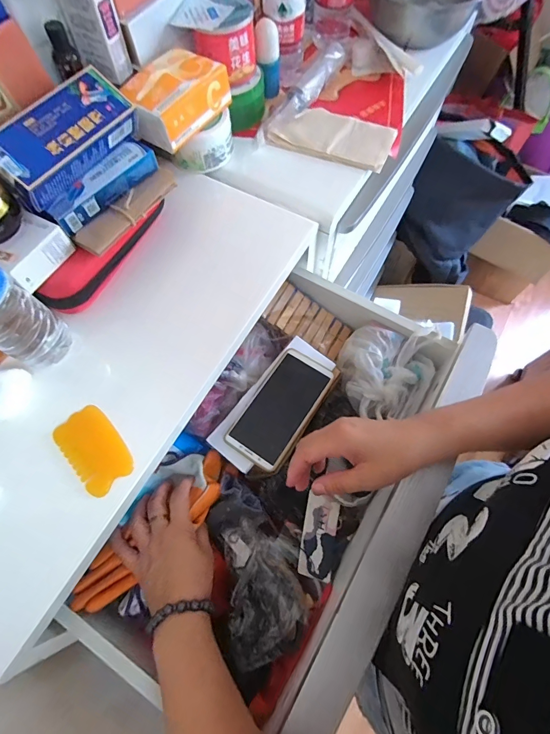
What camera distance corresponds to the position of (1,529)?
41.5 cm

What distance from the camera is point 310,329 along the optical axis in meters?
0.546

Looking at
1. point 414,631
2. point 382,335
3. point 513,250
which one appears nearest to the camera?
point 414,631

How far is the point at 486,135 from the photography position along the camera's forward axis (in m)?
0.975

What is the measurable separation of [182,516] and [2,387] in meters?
0.236

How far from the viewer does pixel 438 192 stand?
1055mm

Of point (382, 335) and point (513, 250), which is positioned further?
point (513, 250)

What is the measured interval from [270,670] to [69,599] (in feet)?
0.750

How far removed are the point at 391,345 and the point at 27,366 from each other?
0.441 metres

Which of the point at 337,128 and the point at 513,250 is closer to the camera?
the point at 337,128

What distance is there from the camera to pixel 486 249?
129.9cm

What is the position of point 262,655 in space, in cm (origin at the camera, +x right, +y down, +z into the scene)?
(-1.3, 30.9, 39.5)

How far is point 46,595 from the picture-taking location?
0.393 m

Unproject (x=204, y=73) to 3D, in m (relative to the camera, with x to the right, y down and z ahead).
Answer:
(-0.086, -0.360, 0.452)

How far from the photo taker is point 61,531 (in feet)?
1.460

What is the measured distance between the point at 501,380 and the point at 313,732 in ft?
4.808

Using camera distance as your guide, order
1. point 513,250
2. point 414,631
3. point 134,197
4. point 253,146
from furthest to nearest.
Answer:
point 513,250
point 253,146
point 134,197
point 414,631

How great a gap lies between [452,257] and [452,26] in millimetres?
686

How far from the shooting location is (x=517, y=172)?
1025 millimetres

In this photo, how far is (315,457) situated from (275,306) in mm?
264

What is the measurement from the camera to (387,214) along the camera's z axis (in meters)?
1.070

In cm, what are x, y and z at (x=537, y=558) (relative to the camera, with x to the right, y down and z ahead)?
(15.9, 11.6, 22.4)

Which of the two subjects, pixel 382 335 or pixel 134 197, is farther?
pixel 382 335
